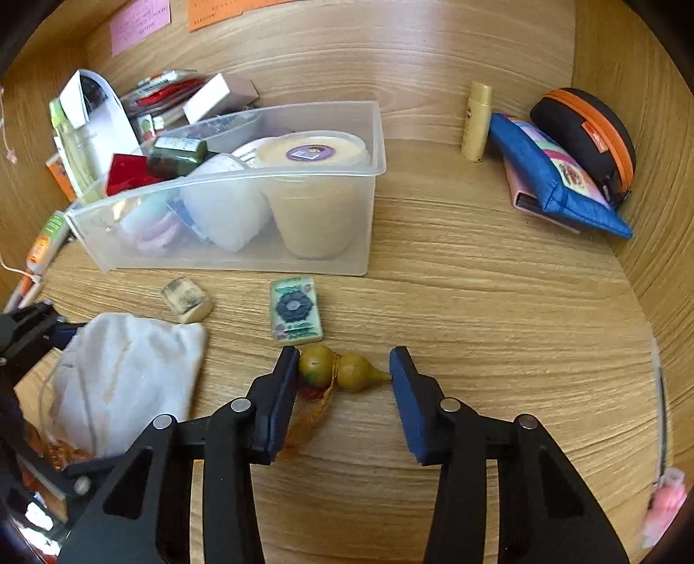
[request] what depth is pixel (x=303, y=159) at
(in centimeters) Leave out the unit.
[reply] 13.5
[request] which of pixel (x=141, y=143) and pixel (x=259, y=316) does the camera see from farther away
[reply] pixel (x=141, y=143)
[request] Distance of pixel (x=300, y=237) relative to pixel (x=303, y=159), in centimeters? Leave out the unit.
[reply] 4.4
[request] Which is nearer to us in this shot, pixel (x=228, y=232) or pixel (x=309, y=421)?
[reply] pixel (x=309, y=421)
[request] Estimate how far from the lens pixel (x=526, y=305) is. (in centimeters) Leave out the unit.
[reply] 14.3
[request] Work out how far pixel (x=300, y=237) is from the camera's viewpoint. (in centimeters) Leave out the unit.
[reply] 14.4
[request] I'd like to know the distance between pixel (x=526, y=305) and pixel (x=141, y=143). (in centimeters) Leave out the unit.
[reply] 44.1
